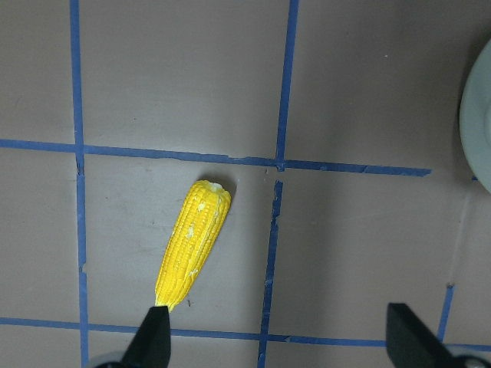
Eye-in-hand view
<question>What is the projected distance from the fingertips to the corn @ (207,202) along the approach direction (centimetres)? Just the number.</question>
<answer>23.3</answer>
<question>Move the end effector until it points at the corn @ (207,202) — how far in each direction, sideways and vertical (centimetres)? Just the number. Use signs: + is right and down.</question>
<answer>(-5.8, -1.2)</answer>
